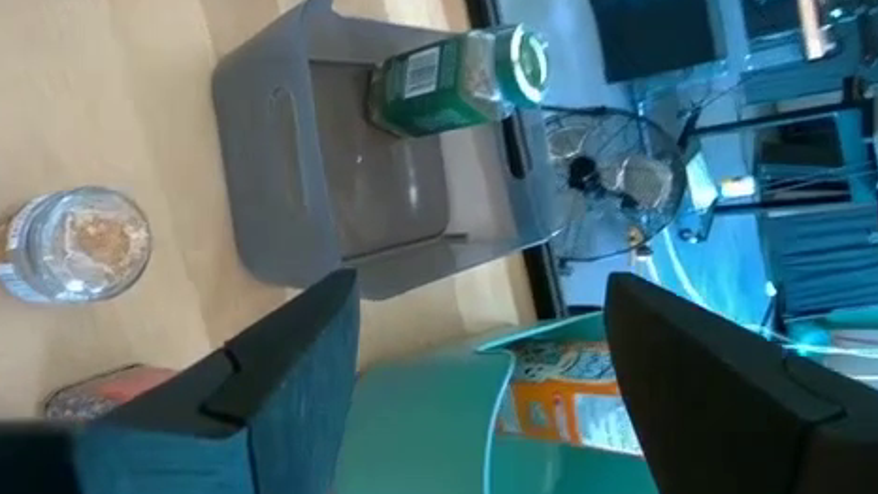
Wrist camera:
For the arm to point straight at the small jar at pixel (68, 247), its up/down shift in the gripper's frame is 3 centimeters down.
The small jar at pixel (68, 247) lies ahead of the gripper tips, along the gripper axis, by 8 centimeters.
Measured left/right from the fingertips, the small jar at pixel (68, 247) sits 13 centimeters to the left.
